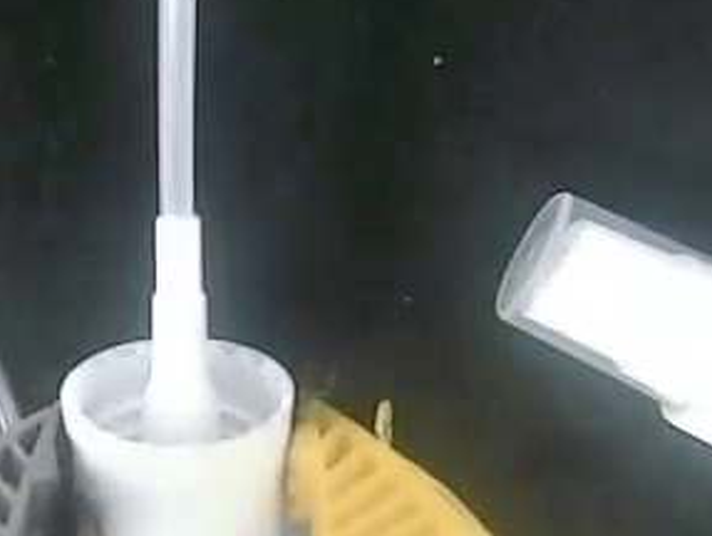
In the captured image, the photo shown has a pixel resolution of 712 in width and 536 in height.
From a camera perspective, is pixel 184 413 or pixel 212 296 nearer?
pixel 184 413

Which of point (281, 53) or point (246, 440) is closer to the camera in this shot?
point (246, 440)

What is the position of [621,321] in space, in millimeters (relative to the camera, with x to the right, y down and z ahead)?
(32, 7, 143)

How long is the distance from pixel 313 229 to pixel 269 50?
0.02 meters

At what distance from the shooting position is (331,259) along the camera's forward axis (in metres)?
0.15

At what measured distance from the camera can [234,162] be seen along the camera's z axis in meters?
0.15

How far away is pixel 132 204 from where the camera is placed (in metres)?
0.15

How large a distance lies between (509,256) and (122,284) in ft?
0.17

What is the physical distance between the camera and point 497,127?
0.492 feet

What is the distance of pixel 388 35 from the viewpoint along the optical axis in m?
0.14

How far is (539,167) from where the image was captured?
152 mm

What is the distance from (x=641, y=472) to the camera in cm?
16.9

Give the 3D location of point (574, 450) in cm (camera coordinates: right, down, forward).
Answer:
(3.1, 2.6, 16.6)

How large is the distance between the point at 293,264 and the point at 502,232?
28mm

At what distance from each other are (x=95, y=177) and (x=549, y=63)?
6.0 centimetres

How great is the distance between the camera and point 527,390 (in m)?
0.16

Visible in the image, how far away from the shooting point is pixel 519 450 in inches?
6.49

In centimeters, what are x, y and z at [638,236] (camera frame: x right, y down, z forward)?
(3.4, -0.4, 14.4)

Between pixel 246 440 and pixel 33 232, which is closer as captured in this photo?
pixel 246 440

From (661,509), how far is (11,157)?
106 mm
